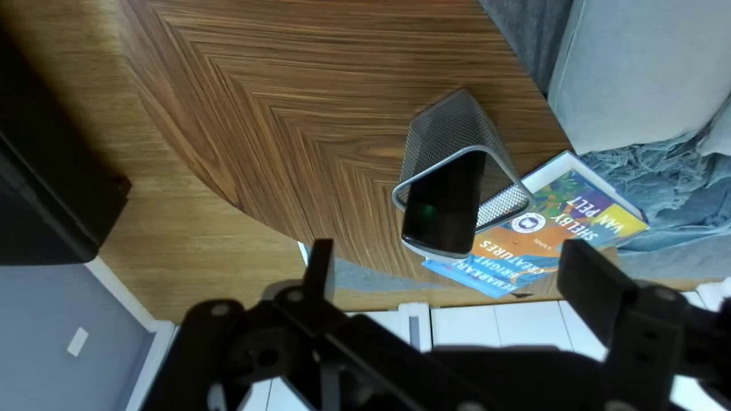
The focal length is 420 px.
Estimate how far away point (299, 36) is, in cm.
37.3
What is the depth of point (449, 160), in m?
0.332
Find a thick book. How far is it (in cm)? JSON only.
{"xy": [579, 210], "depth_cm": 46.8}
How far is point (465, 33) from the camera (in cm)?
36.4
